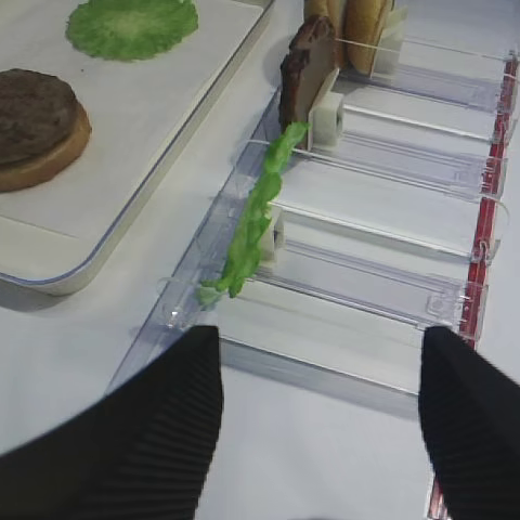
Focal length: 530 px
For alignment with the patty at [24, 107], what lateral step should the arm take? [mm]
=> Approximately 205 mm left.
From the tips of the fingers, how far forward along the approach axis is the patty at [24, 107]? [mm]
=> Approximately 274 mm.
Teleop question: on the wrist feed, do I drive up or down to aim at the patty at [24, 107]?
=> Move the hand up.
